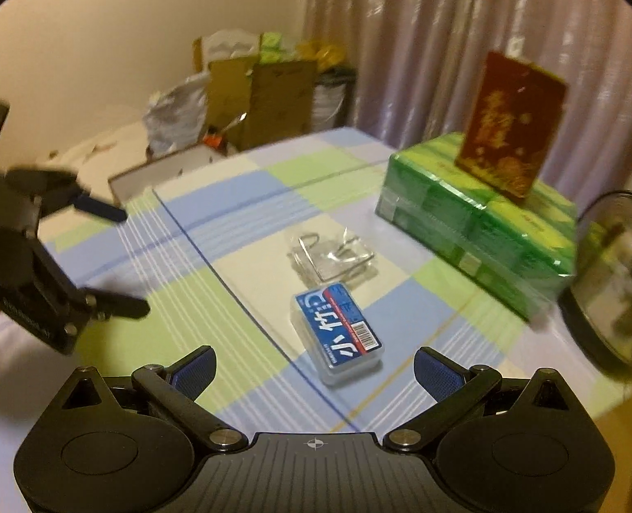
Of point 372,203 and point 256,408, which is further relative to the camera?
point 372,203

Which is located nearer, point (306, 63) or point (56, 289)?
point (56, 289)

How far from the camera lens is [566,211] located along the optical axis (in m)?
0.341

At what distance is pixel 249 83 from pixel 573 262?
105.2 cm

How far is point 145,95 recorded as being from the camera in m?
1.248

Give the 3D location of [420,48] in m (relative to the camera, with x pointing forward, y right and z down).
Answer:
(1.074, 0.457, -0.928)

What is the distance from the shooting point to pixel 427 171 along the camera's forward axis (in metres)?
0.337

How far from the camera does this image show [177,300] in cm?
27.8

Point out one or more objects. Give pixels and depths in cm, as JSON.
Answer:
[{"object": "blue label", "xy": [338, 340], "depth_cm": 23.4}]

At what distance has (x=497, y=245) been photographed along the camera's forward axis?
0.299 meters

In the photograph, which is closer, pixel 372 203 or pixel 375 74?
pixel 372 203

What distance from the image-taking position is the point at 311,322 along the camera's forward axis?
245mm

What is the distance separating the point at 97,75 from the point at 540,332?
5.865 ft

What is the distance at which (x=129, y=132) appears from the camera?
120.2 centimetres

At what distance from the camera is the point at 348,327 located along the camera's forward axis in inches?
9.62

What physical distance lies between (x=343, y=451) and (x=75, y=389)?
73 mm

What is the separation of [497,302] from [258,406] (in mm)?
294

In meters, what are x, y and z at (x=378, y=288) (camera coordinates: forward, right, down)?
(0.321, 0.066, 0.034)
